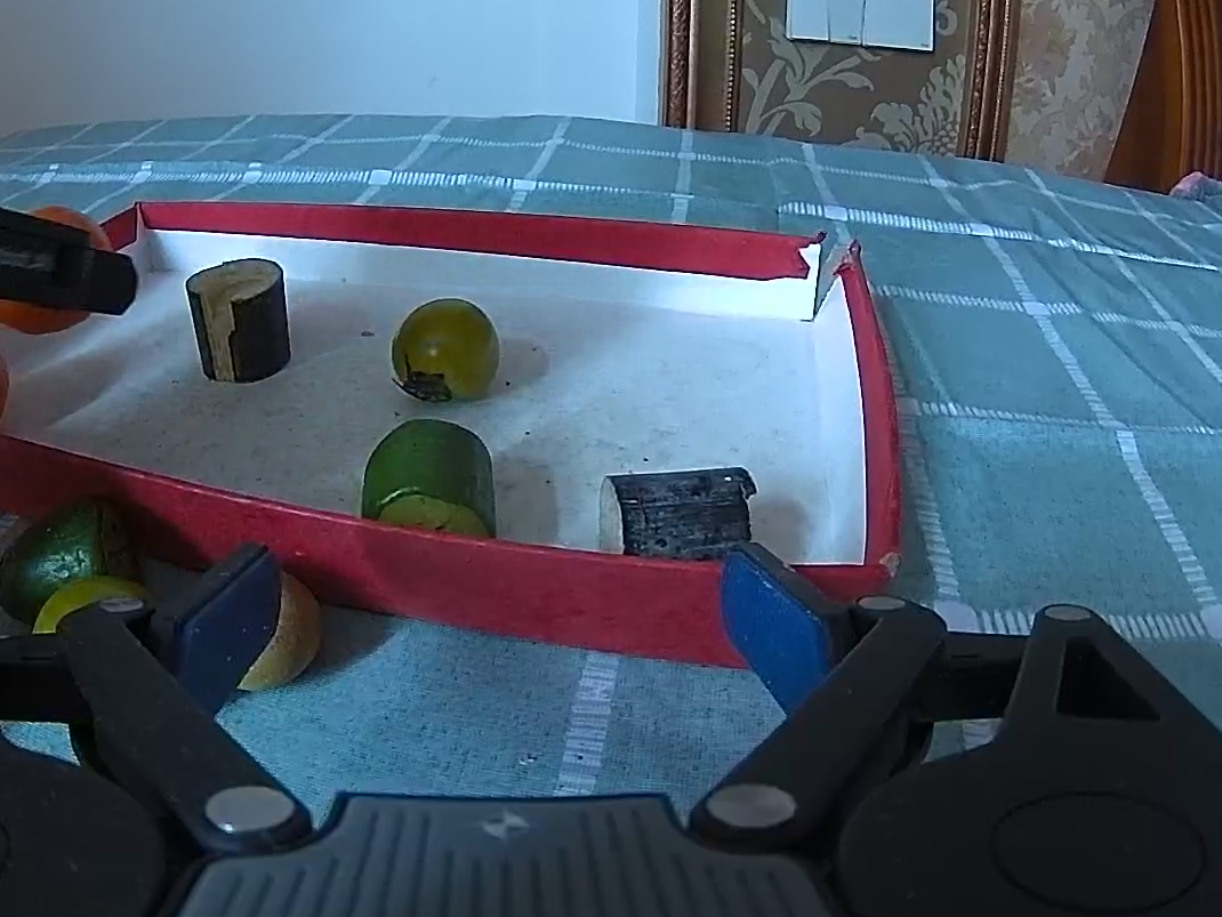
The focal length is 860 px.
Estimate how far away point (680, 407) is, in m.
0.27
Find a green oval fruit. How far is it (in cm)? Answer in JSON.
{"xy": [82, 538], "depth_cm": 17.8}
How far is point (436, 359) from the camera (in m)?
0.26
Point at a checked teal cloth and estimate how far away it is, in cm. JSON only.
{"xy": [1123, 440], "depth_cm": 24.4}
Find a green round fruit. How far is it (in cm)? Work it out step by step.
Position in the image: (443, 352)
Opposite edges: (392, 350), (499, 350)
Size in the image = 499 - 392 = 107 px
True size ≈ 3.4 cm
Distance from the camera = focal length * true size / size in the image = 860 * 3.4 / 107 = 27.3 cm
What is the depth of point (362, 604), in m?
0.19
